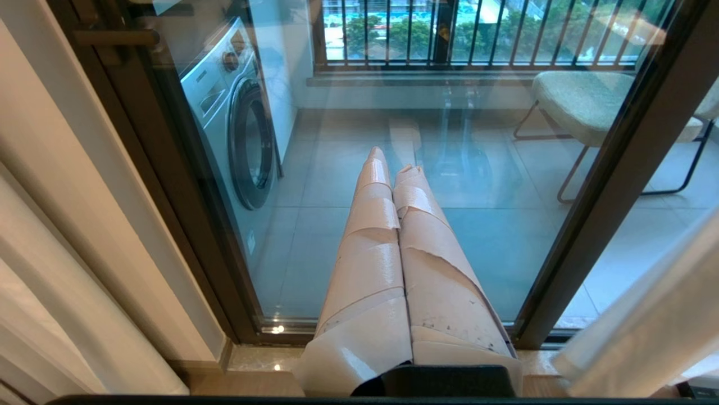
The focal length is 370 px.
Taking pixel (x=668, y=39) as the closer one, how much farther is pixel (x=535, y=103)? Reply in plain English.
14.2 cm farther.
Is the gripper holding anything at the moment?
Nothing that I can see
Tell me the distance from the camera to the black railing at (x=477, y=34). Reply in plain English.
About 63.7 cm.
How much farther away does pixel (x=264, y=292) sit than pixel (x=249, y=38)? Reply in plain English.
Close to 50.7 cm.
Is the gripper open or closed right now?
The gripper looks closed or very nearly so, with its two fingers side by side.
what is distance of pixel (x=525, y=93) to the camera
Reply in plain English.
Its depth is about 71.4 cm.
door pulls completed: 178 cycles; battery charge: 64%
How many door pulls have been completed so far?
178 cycles
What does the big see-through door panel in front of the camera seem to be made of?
Glass in a dark frame
